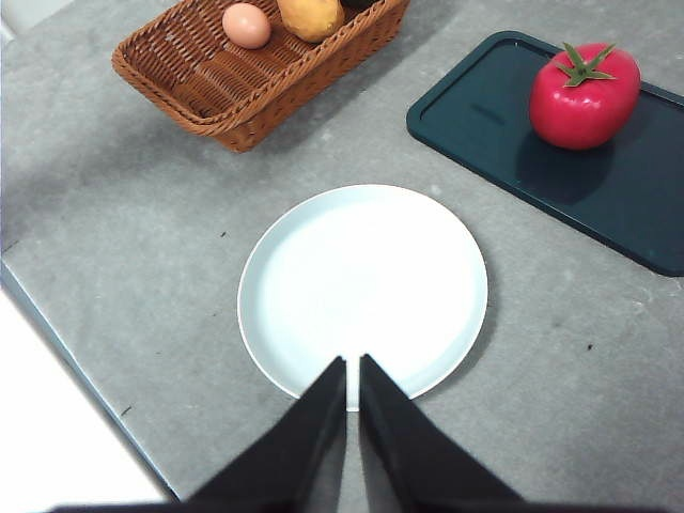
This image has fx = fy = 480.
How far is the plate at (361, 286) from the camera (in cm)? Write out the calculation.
Real size ≈ 18.4 cm
Edges: (239, 322), (485, 269)
Size in pixels = sqrt((485 - 239)^2 + (322 - 269)^2) = 252 px
Depth = focal length * real size / size in pixels = 480 * 18.4 / 252 = 35.0 cm
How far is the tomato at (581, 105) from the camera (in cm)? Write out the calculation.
Real size ≈ 8.1 cm
Edges: (571, 148), (597, 43)
Size in pixels = sqrt((597 - 571)^2 + (148 - 43)^2) = 108 px
Depth = focal length * real size / size in pixels = 480 * 8.1 / 108 = 36.0 cm
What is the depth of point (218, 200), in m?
0.44
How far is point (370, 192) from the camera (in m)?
0.40
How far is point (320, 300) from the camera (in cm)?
37.1
